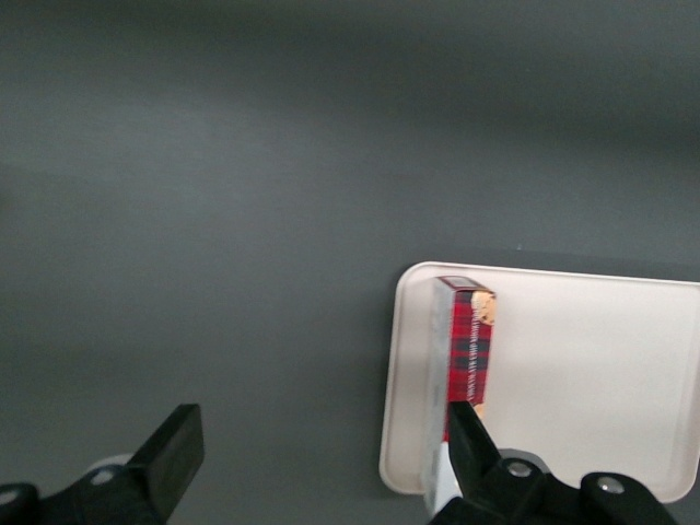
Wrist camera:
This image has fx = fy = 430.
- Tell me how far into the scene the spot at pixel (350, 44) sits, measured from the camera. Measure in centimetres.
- Around 44.0 centimetres
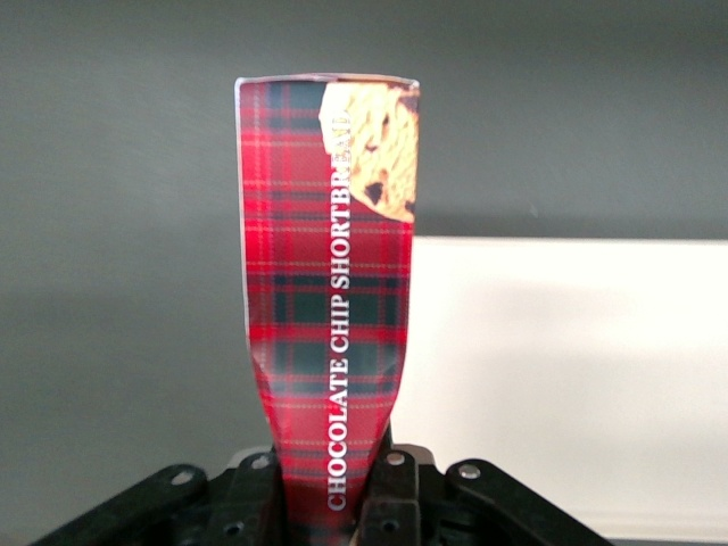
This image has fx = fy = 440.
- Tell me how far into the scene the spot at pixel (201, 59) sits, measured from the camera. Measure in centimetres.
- Around 36.0 centimetres
